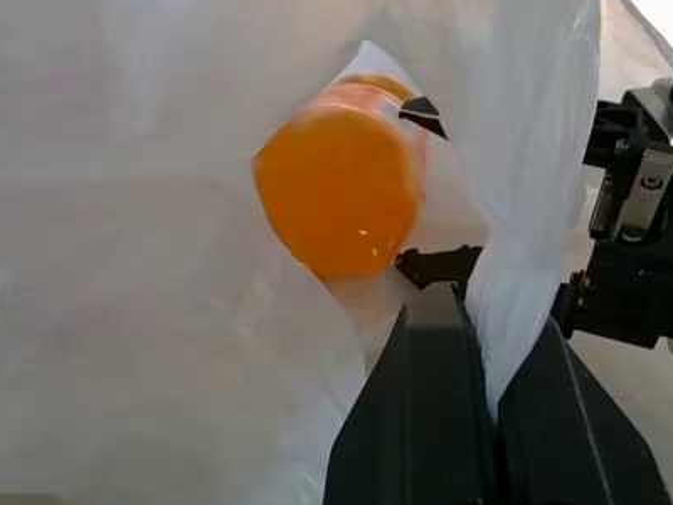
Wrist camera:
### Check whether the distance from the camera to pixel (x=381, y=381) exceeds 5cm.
yes

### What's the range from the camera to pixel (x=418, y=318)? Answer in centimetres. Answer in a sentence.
The camera is 7.3cm from pixel (x=418, y=318).

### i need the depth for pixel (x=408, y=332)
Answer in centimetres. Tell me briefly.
Around 7.1cm.

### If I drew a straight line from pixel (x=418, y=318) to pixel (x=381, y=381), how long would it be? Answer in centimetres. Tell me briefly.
roughly 0.9cm

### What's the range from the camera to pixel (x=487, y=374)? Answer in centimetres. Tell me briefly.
6.7cm, roughly.

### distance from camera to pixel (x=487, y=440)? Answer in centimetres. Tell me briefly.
Estimated at 6.0cm.

